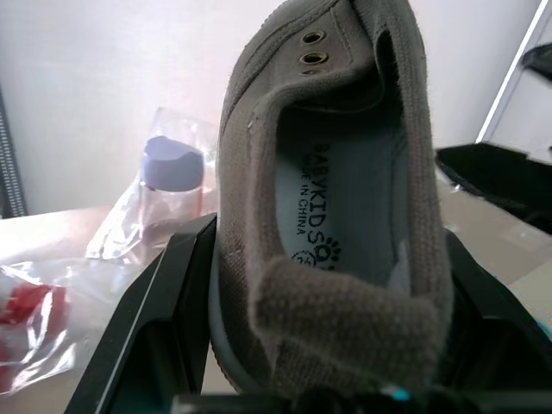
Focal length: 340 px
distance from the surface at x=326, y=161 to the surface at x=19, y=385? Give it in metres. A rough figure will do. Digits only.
0.30
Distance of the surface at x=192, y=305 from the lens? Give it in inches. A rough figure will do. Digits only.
3
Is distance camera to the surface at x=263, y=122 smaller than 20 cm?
yes
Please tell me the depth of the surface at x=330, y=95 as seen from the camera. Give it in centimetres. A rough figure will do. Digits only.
9
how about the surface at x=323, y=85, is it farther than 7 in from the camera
no
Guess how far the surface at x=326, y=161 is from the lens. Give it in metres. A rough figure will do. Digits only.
0.11
